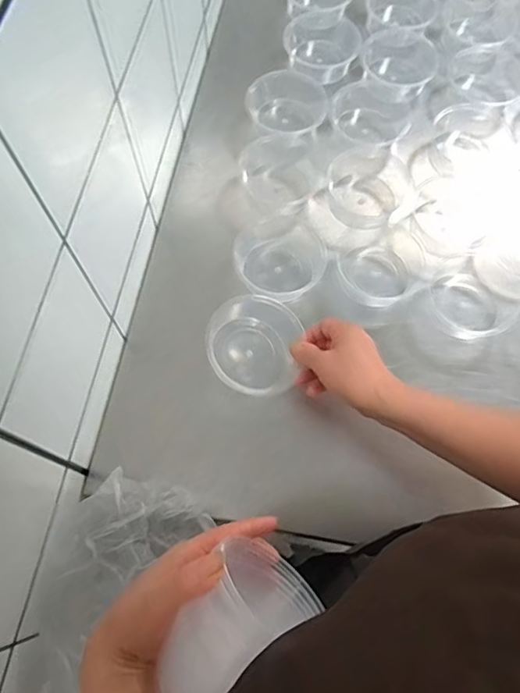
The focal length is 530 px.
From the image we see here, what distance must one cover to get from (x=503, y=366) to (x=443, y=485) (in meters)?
0.153

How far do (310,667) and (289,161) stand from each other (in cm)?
57.4

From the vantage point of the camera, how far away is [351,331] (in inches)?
19.94

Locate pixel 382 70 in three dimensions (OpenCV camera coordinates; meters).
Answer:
(0.174, -0.394, 0.758)

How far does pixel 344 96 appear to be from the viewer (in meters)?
0.712

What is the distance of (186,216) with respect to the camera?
0.655m

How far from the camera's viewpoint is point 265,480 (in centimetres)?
56.5

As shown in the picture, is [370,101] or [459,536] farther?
[370,101]

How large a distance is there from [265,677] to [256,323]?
35.8cm

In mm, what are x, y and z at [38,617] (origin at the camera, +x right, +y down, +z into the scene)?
(-190, 233, 456)

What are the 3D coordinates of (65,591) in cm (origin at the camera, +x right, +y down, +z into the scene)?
(-16.5, 20.7, 45.0)

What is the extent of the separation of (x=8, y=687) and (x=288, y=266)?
49.5cm

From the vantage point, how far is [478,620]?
0.813ft

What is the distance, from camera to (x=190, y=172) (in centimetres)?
68.0

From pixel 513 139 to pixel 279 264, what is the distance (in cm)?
37.6

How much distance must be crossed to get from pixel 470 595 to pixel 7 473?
374 mm

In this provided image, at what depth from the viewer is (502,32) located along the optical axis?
0.771m

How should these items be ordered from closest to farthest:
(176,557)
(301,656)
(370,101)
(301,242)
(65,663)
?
(301,656) → (176,557) → (65,663) → (301,242) → (370,101)

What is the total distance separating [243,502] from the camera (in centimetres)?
55.6

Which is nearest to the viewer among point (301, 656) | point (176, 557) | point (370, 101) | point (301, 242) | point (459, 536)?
point (301, 656)

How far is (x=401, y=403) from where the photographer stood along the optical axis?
0.443 m

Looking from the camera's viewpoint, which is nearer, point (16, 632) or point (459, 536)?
point (459, 536)

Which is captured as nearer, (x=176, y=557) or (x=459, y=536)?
(x=459, y=536)
